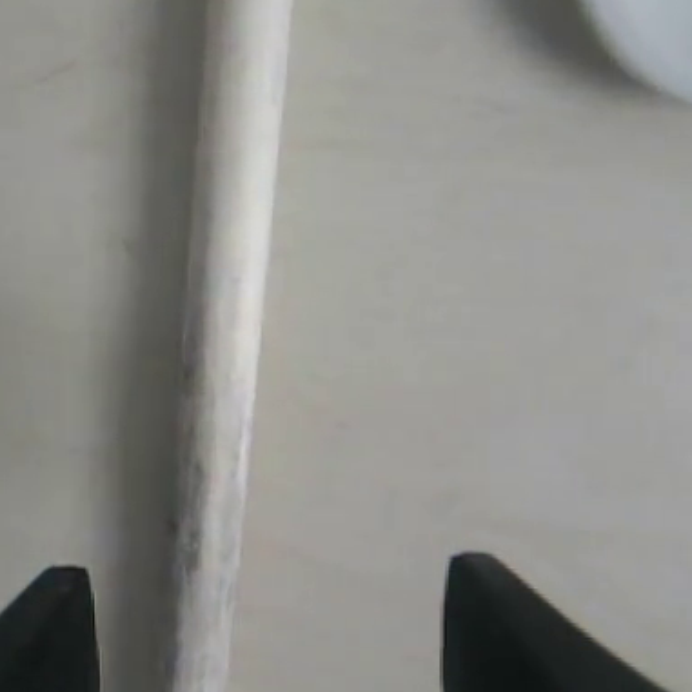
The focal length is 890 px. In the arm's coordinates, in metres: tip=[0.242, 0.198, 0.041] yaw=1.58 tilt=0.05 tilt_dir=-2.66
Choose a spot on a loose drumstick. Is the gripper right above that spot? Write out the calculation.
Loose drumstick: at (213, 396)
Going straight down, the gripper lands at: (266, 464)
Error right in the image ≈ -0.011 m
Error up in the image ≈ 0.013 m
Image right, in the arm's axes = (cos(yaw), sin(yaw)) = (cos(1.58), sin(1.58)) = (-0.009, 1.000)
Image up, in the arm's axes = (-sin(yaw), cos(yaw)) = (-1.000, -0.009)
Move = error right × image right + error up × image up = -0.011 × (-0.009, 1.000) + 0.013 × (-1.000, -0.009) = (-0.013, -0.011) m
Target = tip + move = (0.242, 0.198) + (-0.013, -0.011) = (0.229, 0.187) m
Length of the move = √((-0.013)² + (-0.011)²) = 0.017 m
Lined up (within 0.02 m)? 0.017 < 0.02, so yes
